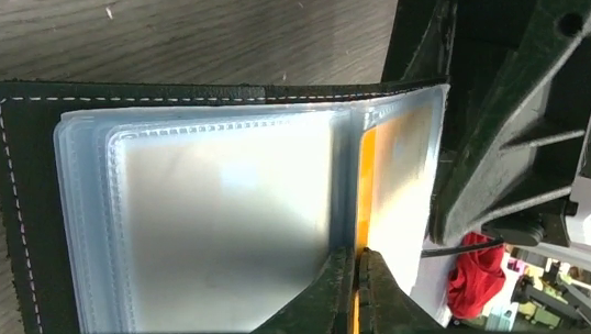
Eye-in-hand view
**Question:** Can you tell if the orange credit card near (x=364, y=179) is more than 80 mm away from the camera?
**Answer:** Yes.

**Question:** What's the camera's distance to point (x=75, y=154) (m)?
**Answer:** 0.106 m.

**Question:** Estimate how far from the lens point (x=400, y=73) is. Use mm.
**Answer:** 172 mm.

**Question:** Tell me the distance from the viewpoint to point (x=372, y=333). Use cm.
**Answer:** 7.6 cm.

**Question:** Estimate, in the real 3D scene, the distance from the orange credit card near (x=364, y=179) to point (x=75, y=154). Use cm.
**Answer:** 7.4 cm.

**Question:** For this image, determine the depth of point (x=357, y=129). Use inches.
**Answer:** 5.2 in.

